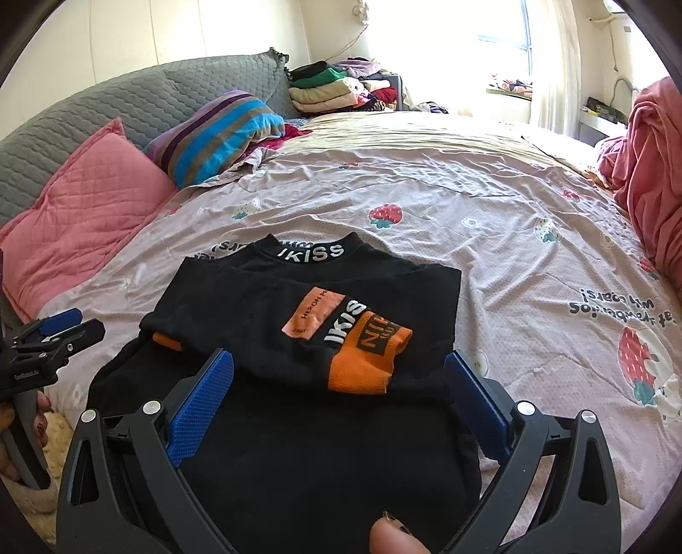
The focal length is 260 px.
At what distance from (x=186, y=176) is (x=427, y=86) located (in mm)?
2480

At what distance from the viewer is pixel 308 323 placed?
25.9 cm

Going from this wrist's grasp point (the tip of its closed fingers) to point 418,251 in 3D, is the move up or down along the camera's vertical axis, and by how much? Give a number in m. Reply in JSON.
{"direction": "up", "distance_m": 0.077}

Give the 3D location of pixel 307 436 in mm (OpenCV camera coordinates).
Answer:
(-25, 122, 178)

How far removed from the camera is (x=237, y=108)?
0.797m

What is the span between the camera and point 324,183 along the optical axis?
555mm

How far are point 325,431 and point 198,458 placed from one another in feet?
0.358

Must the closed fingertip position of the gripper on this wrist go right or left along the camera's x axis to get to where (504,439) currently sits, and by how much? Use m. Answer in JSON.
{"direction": "right", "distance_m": 0.048}

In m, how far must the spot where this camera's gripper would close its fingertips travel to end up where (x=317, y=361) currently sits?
0.094

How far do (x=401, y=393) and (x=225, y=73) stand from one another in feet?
5.273

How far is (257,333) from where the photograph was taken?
256mm

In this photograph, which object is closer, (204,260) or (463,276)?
(463,276)

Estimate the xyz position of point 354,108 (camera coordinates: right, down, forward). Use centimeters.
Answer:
(10.8, -121.0, 156.3)

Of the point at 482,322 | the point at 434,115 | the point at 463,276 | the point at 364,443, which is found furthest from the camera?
the point at 434,115

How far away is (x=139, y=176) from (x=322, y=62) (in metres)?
1.533

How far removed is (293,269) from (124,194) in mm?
667

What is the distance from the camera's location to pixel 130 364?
229 millimetres

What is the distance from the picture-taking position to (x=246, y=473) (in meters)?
0.149

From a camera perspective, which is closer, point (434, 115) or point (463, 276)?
point (463, 276)

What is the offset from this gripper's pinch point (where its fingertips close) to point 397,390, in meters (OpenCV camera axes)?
(0.047, 0.054, 0.068)

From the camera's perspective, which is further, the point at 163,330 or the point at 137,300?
the point at 137,300

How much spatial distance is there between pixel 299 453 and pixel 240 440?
0.169ft

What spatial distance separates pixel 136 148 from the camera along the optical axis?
60.7cm

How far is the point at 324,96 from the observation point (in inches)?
59.64

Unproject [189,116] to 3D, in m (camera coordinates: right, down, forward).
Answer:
(-0.671, -0.735, 0.860)

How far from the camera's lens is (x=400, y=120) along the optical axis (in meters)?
1.125

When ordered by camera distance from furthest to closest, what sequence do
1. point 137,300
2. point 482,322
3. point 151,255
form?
point 151,255, point 137,300, point 482,322
